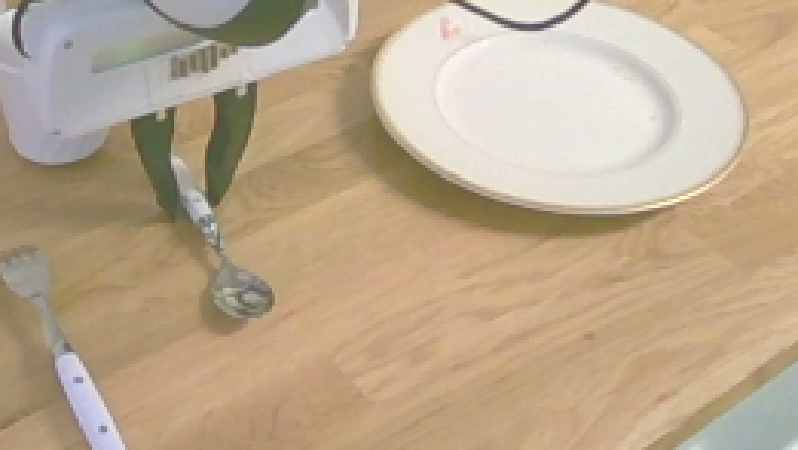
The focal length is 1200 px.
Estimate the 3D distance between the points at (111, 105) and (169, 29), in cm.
5.4
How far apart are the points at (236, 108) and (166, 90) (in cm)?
6.1
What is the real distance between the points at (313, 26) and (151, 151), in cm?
12.1
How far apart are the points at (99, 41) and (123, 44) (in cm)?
1.7
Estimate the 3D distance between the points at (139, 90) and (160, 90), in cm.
1.4
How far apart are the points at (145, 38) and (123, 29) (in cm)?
1.8
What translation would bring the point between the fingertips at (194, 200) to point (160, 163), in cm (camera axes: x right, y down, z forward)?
-1.8, -2.6, -4.9
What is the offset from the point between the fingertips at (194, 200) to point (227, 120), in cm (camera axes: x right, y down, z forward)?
2.2, -5.1, -4.3
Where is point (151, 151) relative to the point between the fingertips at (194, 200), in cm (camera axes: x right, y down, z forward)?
-2.3, -3.3, -5.8
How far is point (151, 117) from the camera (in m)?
0.696
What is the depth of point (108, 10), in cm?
63.1
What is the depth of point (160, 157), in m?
0.718
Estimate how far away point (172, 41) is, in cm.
66.4
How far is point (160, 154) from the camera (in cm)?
71.6
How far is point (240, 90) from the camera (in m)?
0.717
